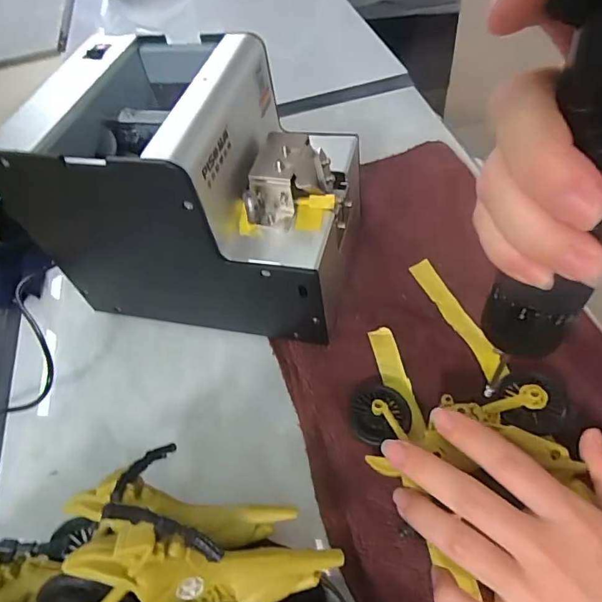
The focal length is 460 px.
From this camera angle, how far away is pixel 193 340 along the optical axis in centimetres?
32.3

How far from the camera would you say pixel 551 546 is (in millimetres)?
187

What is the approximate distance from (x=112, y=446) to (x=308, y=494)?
0.426 feet

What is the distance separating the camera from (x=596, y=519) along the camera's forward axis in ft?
0.627

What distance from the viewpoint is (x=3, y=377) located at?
1.102ft

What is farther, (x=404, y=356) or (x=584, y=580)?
(x=404, y=356)

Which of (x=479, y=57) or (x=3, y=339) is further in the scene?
(x=479, y=57)

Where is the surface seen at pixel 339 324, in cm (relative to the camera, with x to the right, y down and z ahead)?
(2.6, 1.6, 31.0)

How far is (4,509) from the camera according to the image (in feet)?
0.887

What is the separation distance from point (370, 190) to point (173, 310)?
0.193 meters

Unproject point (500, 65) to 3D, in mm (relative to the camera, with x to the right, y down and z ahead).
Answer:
(676, -794, 1578)

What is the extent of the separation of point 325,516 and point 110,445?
144mm

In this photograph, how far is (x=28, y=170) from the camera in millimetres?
241

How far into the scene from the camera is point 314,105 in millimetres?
496

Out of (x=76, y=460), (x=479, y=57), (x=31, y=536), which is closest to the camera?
(x=31, y=536)

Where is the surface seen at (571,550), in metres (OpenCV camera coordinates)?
(0.111, 0.103, 0.185)

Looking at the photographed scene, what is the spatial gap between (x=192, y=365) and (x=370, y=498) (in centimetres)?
14.4

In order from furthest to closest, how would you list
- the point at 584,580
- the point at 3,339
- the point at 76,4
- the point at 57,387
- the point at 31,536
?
the point at 76,4, the point at 3,339, the point at 57,387, the point at 31,536, the point at 584,580

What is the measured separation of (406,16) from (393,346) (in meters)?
1.058

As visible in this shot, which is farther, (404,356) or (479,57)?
(479,57)

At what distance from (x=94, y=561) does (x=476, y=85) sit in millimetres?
1785

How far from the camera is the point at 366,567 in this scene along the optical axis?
0.739 ft

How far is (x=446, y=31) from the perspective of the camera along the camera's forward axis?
1139 mm
